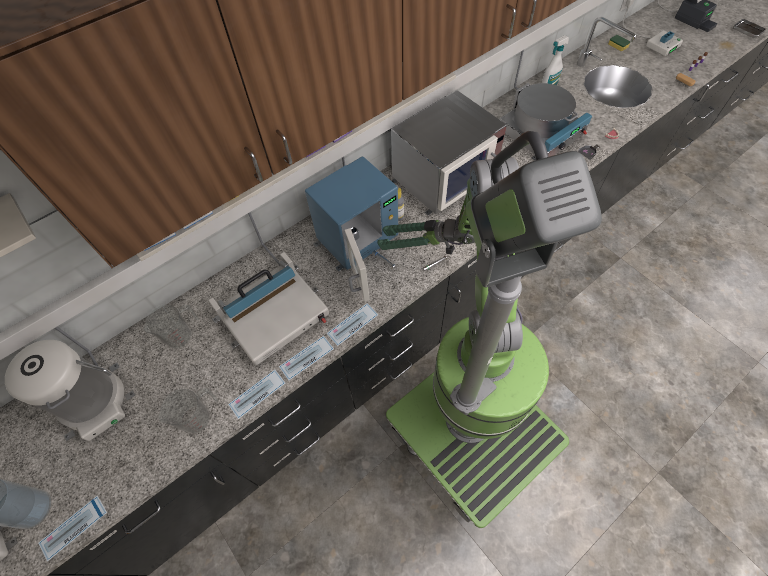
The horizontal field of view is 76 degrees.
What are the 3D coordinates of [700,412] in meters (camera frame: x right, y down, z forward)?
(1.639, 0.645, 2.526)

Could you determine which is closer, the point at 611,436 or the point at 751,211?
the point at 611,436

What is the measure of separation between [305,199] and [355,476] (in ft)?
4.502

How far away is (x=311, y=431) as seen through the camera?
7.425 feet

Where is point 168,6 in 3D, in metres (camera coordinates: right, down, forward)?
(-0.420, -0.549, 0.951)

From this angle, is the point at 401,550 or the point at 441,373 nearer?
the point at 441,373

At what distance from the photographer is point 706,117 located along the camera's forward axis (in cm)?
315.4

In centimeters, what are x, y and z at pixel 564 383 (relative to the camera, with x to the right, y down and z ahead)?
(97.3, 51.5, 263.0)

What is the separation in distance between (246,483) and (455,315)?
1.264m

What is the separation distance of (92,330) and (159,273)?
0.315m

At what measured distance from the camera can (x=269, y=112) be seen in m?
1.276

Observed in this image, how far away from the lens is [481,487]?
189.7 centimetres

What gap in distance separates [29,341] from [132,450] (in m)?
0.488

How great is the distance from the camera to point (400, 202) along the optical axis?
202.5 cm

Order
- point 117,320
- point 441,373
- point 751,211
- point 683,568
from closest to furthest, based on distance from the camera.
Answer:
1. point 441,373
2. point 117,320
3. point 683,568
4. point 751,211

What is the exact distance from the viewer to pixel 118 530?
5.427ft

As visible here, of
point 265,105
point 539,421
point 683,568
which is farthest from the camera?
point 683,568

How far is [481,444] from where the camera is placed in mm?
1980

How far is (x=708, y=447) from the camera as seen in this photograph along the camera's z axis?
243.6 centimetres

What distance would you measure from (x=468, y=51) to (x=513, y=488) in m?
1.604

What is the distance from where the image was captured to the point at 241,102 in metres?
1.201

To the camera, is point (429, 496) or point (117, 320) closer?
point (117, 320)

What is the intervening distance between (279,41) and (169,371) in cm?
122.6
